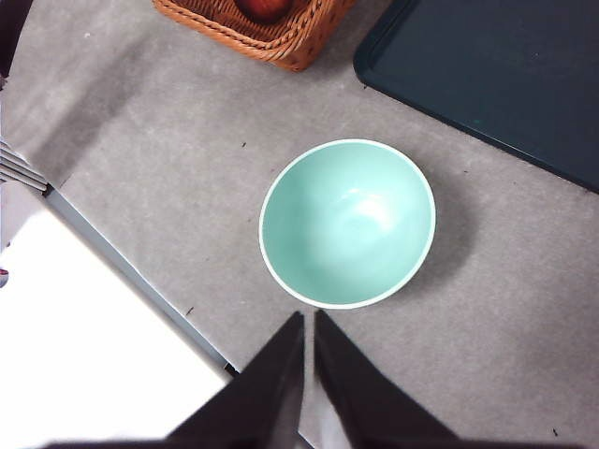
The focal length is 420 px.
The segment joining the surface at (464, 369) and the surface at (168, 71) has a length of 40.6cm.
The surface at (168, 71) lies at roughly 46.0cm from the camera.
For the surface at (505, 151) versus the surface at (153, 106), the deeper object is the surface at (153, 106).
